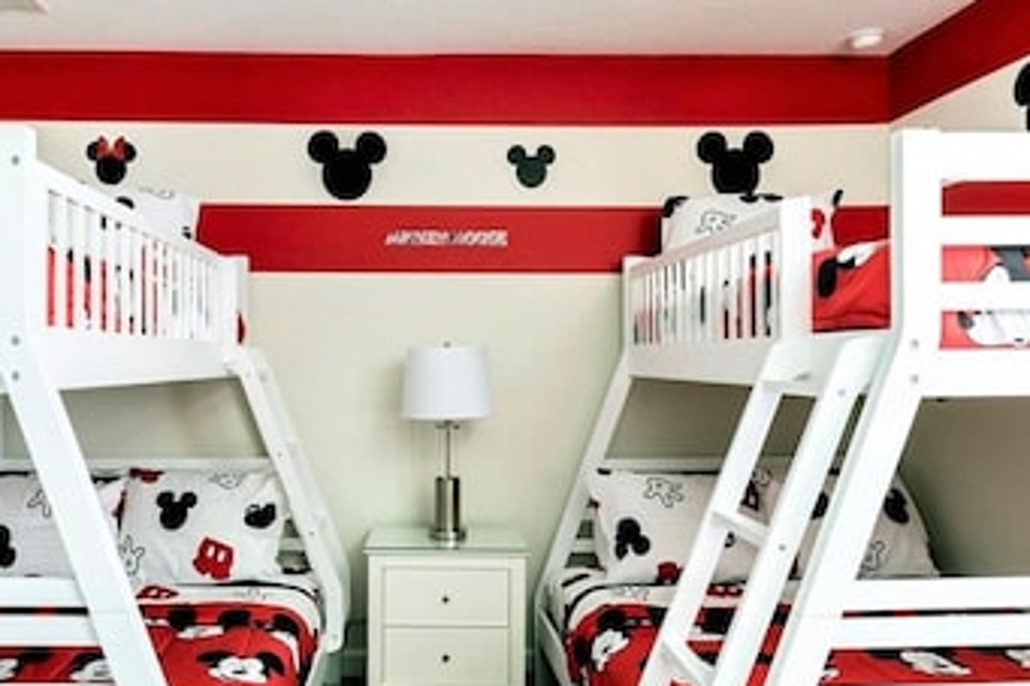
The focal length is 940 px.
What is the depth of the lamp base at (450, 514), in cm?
318.8
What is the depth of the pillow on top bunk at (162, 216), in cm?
309.6
